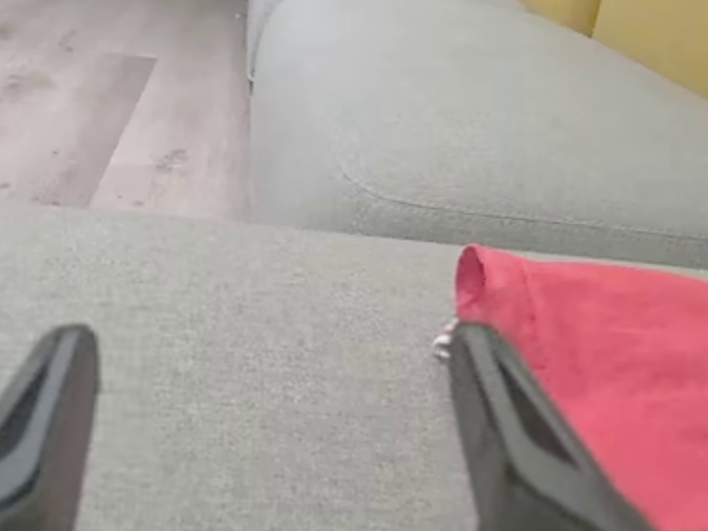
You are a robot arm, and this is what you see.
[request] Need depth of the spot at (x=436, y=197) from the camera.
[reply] Roughly 68.1 cm.
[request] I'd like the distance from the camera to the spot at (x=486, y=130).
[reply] About 77.9 cm.
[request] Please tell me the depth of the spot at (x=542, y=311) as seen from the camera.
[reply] 30.5 cm from the camera.
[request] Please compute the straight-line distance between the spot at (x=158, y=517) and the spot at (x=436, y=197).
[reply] It comes to 46.8 cm.
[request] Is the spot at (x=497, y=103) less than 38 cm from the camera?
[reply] no
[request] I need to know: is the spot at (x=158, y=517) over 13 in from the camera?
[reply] no
